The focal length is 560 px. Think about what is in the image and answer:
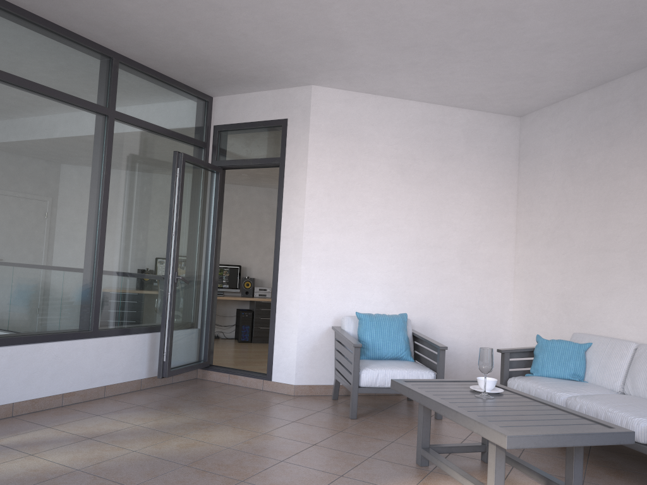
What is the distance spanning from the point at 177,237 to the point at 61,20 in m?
1.91

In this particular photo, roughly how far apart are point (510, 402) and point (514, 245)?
2968 mm

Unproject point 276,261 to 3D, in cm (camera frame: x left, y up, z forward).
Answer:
(45, -18, 533)

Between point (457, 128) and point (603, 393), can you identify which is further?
point (457, 128)

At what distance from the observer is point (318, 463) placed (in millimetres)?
3353

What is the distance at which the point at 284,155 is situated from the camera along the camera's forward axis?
5.37m

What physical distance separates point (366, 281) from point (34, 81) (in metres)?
3.24

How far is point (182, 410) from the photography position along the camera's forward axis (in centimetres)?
441

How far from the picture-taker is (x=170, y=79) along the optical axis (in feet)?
17.4

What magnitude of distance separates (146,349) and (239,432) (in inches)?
62.2

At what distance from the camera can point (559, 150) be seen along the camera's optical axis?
5311 mm

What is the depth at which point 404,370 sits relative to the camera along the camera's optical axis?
179 inches

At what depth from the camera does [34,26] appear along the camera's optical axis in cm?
410

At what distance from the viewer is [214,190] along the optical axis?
5.67 metres

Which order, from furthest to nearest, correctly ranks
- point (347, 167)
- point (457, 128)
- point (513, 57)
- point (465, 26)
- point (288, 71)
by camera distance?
point (457, 128) → point (347, 167) → point (288, 71) → point (513, 57) → point (465, 26)

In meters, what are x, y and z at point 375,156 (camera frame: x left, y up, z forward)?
(-0.51, 0.84, 5.44)

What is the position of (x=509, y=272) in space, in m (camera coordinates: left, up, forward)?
(-1.94, -0.31, 5.83)

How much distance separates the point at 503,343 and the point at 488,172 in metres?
1.77

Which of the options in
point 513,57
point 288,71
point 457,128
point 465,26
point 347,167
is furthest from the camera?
point 457,128

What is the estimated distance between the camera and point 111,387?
4.73 meters

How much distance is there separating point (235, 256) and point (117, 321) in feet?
16.5

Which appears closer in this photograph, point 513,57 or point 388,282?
point 513,57
